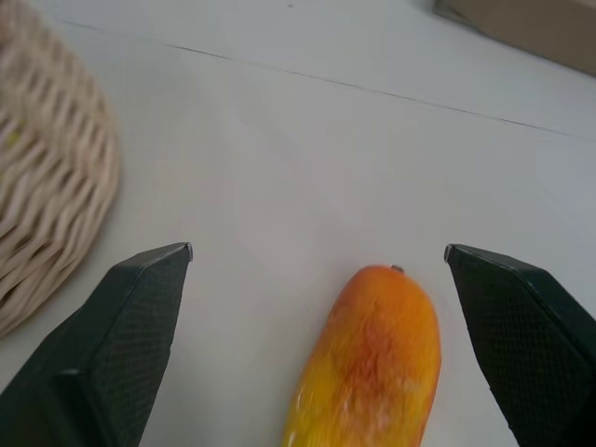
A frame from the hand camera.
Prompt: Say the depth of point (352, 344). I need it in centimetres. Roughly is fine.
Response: 14cm

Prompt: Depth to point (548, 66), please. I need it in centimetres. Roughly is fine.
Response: 35cm

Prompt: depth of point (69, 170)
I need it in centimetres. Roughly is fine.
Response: 14cm

